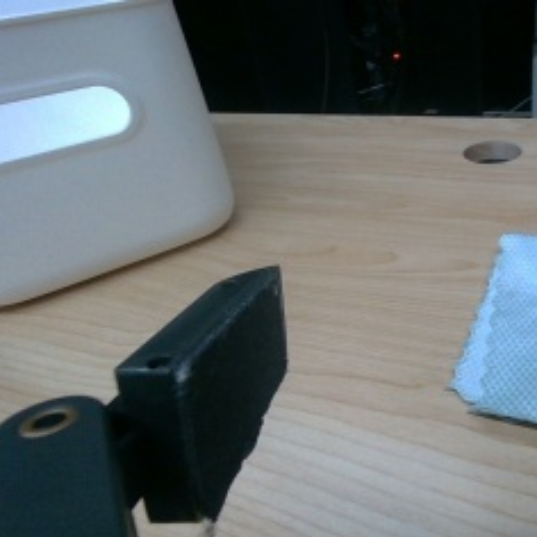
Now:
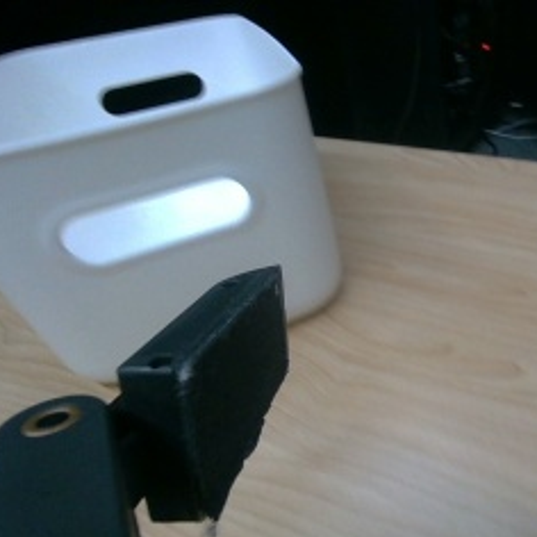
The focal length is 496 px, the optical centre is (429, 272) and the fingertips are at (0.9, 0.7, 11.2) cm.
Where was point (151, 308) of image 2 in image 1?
[34, 220]
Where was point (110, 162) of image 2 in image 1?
out of view
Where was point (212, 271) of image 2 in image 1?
[95, 182]
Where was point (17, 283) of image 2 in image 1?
out of view
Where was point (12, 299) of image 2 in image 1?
out of view
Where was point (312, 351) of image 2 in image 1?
[208, 265]
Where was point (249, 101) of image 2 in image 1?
[123, 7]
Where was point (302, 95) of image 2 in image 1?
[177, 13]
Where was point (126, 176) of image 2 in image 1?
[2, 74]
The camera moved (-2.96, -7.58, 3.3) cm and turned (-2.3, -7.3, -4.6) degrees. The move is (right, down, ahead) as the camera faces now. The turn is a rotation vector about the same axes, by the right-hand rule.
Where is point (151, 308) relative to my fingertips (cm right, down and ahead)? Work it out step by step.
In image 1: (34, 220)
Lens distortion: small
With the camera's turn undone = (34, 220) rotated by (2.3, 7.3, 4.6) degrees = (132, 178)
Parallax in y = 178 - 308 = -130 px
Pixels from centre = 178 - 272 = -94 px
Depth = (focal length · move down - pixels from centre · move ahead) / parallax = (496 · (-7.58) - (-94) · 3.3) / (-130) = (-3759.68 - (-310.2)) / (-130) = -3449.48 / (-130) = 26.5 cm
Right of the camera = (x - centre x) · depth / focal length = (151 - 429) · 26.5 / 496 = -14.9 cm
Down from the camera = (y - centre y) · depth / focal length = (308 - 272) · 26.5 / 496 = 1.9 cm
Offset = (right, down, depth) - fingertips = (-14.9, 1.9, 26.5) - (0.9, 0.7, 11.2) = (-15.8, 1.2, 15.3) cm
Would the fingertips close on that exact spot? no
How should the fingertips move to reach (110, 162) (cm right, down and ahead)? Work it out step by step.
In image 1: out of view, so can't triangulate
Estimated depth ≈ 21.6 cm
Right of the camera = (x - centre x) · depth / focal length = (110 - 429) · 21.6 / 496 = -13.9 cm
Down from the camera = (y - centre y) · depth / focal length = (162 - 272) · 21.6 / 496 = -4.8 cm
Offset = (right, down, depth) - fingertips = (-13.9, -4.8, 21.6) - (0.9, 0.7, 11.2) = (-14.8, -5.5, 10.4) cm
Would the fingertips close on that exact spot? no
